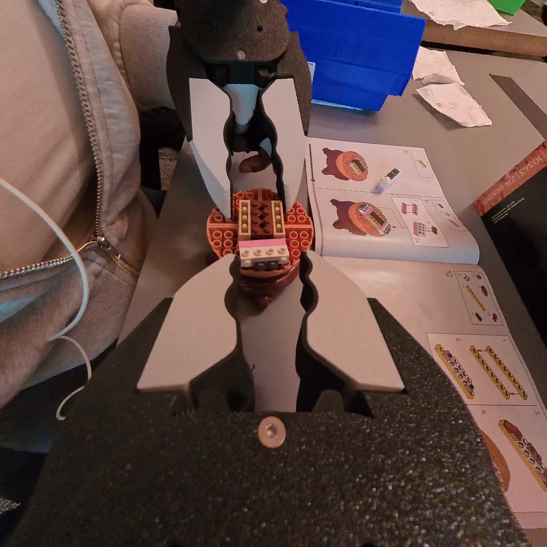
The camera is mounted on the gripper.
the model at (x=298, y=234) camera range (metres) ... 0.178
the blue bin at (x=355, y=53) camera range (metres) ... 0.298
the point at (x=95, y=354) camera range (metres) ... 0.214
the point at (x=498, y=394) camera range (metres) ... 0.184
